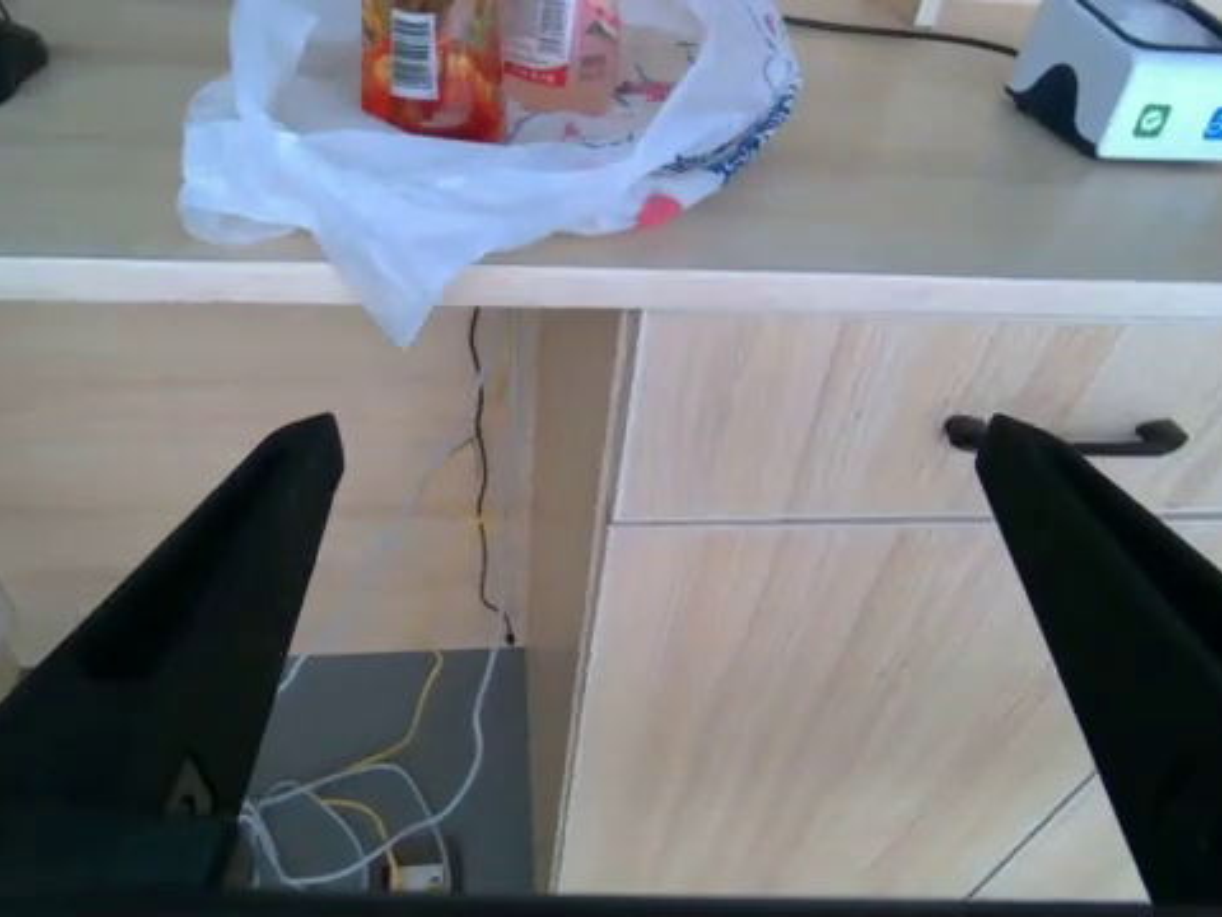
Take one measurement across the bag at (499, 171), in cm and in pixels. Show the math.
Physical size ≈ 22.1 cm
Endpoints: (184, 171), (737, 171)
Apparent size = 737 − 184 = 553 px
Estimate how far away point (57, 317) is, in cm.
80.7
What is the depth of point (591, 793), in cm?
63.6
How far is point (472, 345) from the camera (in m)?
0.867
